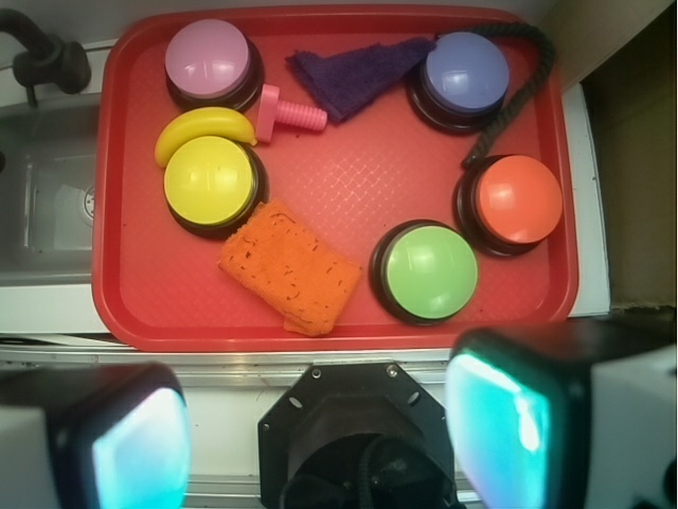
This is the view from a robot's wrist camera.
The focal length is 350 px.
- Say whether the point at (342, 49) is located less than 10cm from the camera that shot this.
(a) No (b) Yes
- (a)
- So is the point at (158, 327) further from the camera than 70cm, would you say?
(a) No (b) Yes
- (a)
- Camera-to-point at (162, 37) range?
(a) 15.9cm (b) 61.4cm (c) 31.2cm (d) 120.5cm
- (c)
